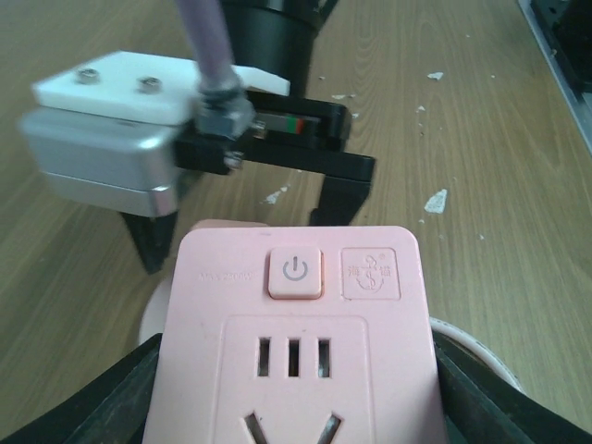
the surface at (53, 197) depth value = 28.4 cm
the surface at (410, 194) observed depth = 28.2 cm
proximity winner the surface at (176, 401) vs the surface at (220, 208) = the surface at (176, 401)
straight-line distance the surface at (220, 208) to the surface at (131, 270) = 7.6 cm
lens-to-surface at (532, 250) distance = 25.1 cm
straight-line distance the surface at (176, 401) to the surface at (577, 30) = 51.9 cm
